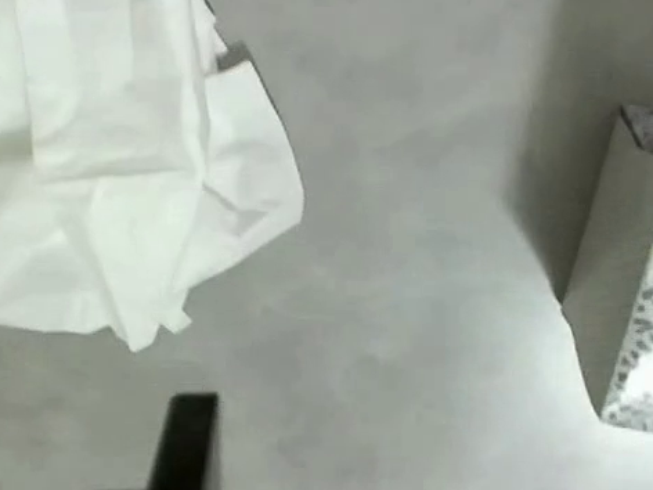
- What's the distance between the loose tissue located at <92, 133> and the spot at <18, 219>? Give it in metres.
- Roughly 0.062 metres.
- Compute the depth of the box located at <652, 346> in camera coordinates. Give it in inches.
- Roughly 15.8 inches.
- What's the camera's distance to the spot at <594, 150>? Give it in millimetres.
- Roughly 516 millimetres.
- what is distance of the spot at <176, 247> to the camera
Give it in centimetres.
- Roughly 50.6 centimetres.
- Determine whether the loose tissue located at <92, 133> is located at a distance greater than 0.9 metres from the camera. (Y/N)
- N.
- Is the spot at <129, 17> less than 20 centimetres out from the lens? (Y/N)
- N.
